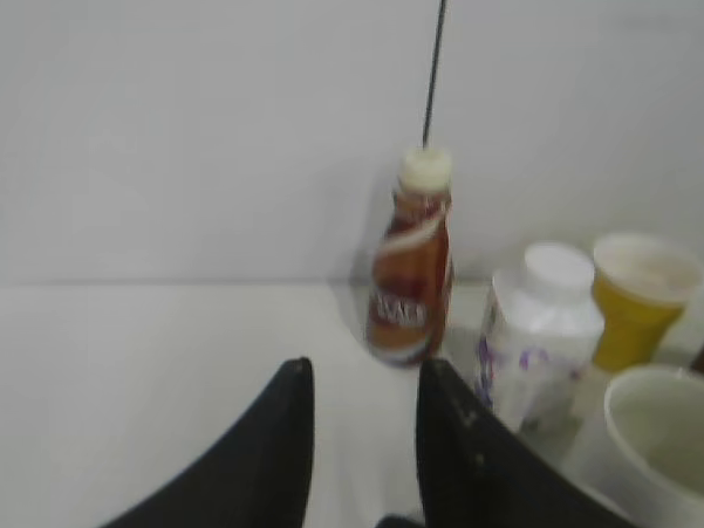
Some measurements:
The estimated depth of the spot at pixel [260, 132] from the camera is four hundred seventeen millimetres.
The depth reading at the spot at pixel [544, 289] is three hundred twenty-one millimetres.
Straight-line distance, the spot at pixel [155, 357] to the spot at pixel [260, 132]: one hundred seventy-eight millimetres.
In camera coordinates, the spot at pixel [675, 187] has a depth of four hundred seventy millimetres.
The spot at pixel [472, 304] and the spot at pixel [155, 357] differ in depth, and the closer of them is the spot at pixel [155, 357].
